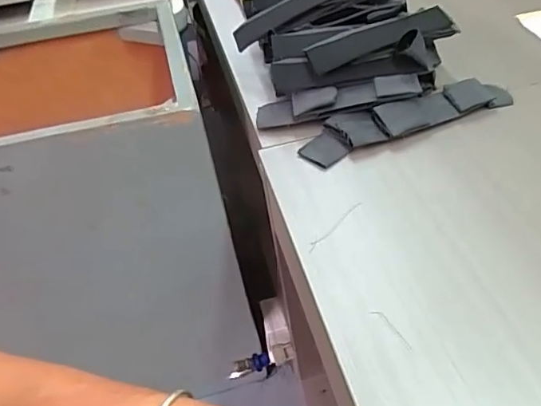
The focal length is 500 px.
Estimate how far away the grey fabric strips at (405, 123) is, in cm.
58.9
